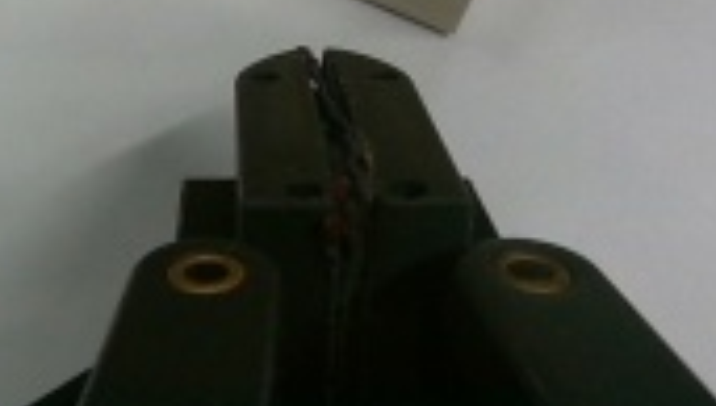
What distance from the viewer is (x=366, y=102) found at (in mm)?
97

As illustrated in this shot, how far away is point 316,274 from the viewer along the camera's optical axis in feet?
0.272

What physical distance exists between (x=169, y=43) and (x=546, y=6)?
74mm

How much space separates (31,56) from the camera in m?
0.155

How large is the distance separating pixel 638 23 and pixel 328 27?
61 millimetres

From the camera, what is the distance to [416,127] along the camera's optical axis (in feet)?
0.304

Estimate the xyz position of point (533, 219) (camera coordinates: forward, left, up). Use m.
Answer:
(0.160, -0.029, -0.002)

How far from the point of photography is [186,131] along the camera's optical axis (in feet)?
0.509

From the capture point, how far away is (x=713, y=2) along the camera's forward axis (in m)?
0.190

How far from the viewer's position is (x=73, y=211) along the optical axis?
14.5 cm

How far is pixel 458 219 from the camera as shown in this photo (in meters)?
0.082

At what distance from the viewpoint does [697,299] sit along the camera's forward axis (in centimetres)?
16.0

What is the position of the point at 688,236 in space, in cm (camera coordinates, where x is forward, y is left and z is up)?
(16.5, -5.5, -0.5)

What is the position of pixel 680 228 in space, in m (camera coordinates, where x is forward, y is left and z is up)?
(0.166, -0.054, -0.004)
